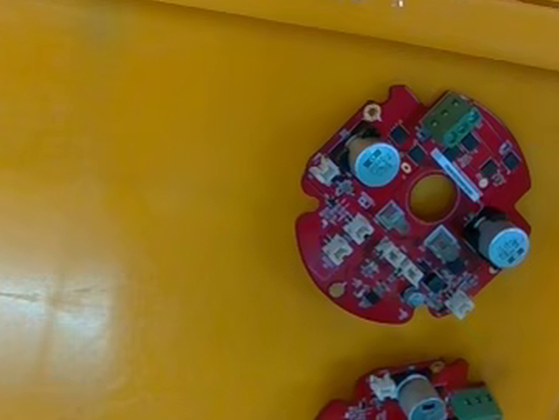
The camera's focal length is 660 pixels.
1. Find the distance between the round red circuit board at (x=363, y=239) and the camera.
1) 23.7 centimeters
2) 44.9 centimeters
1
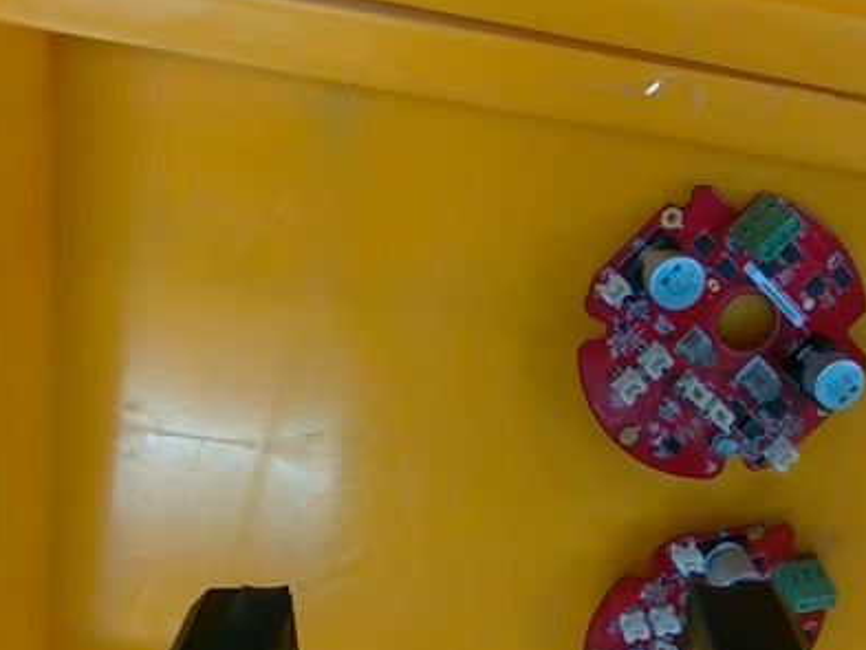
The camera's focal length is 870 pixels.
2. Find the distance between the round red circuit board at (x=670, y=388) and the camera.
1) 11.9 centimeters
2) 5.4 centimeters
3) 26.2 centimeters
3
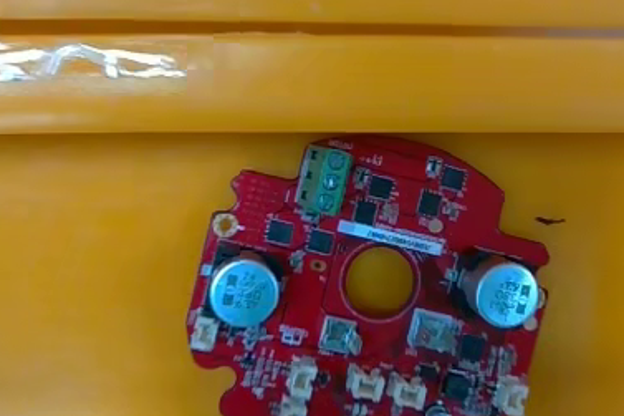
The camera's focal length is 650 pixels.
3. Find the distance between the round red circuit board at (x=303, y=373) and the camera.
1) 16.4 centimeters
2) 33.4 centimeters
1
